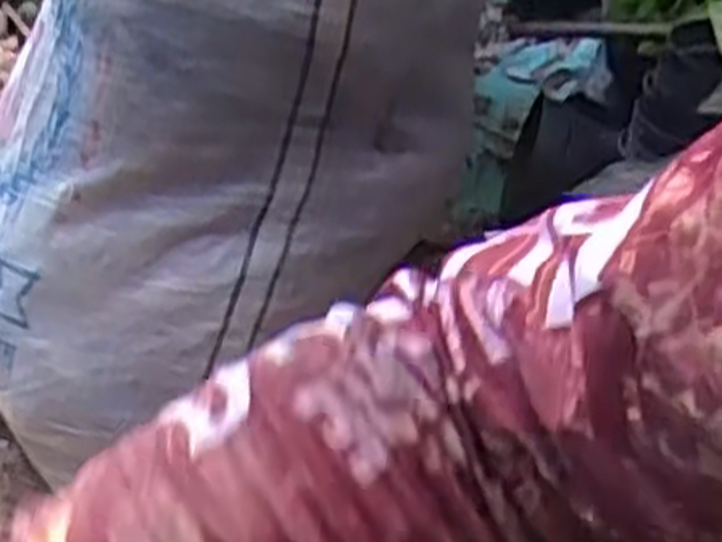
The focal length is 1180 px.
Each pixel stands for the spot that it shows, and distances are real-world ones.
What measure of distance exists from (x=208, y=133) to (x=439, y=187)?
8.86 inches

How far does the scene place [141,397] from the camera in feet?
2.606

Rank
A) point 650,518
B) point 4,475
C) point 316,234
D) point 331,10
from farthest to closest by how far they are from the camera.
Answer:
point 4,475 > point 316,234 > point 331,10 > point 650,518

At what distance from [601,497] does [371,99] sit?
53.1cm

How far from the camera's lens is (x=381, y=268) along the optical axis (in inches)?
34.76

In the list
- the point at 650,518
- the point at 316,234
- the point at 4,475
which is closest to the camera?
the point at 650,518

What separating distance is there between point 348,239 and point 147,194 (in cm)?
15.2

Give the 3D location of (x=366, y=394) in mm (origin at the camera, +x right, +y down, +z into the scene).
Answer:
(1, 34, 324)

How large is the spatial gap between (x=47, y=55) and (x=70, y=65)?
0.034m

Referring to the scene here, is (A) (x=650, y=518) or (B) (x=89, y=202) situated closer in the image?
(A) (x=650, y=518)

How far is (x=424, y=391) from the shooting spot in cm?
32.2

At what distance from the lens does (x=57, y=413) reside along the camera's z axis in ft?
2.649

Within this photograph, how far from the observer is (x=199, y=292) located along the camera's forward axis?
79.3cm

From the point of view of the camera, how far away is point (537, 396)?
1.016 feet

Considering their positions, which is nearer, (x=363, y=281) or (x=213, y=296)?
(x=213, y=296)

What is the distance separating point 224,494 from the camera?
0.309m

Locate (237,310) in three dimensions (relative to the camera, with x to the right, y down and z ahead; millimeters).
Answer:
(-85, 27, 802)

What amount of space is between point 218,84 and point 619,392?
540 millimetres

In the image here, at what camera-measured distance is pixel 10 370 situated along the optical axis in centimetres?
82.3

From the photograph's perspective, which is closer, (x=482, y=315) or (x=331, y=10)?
(x=482, y=315)

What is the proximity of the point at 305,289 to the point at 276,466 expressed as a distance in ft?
1.704

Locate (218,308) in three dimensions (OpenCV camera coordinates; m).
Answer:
(-0.098, 0.026, 0.800)

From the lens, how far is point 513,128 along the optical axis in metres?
1.175
